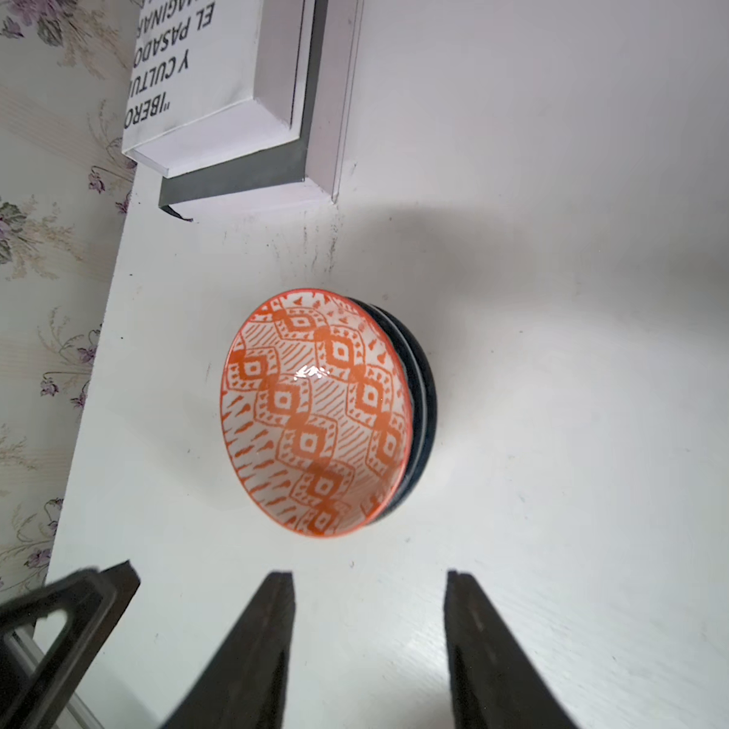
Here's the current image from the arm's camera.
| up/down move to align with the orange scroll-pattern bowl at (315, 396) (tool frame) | 4.3 centimetres down |
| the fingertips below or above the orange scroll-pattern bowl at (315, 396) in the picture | below |
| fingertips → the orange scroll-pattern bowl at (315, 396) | 16.4 centimetres |
